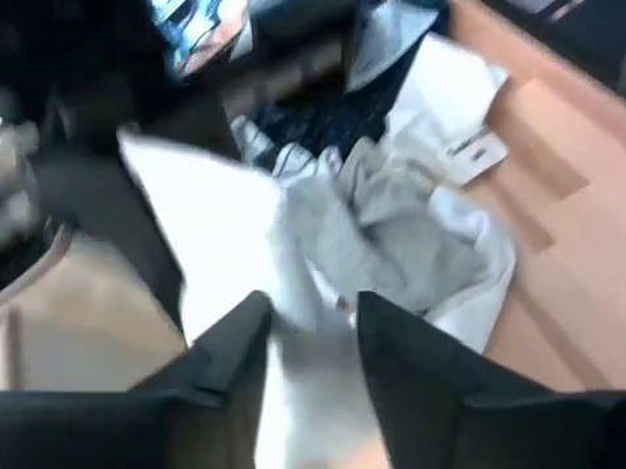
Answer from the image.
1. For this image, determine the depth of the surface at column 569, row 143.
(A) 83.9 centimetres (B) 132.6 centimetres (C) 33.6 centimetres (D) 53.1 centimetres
C
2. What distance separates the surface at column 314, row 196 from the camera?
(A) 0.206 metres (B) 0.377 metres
B
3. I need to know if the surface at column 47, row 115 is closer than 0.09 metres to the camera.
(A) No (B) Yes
A
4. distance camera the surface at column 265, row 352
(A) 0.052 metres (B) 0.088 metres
B
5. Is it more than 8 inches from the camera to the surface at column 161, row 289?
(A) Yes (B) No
B
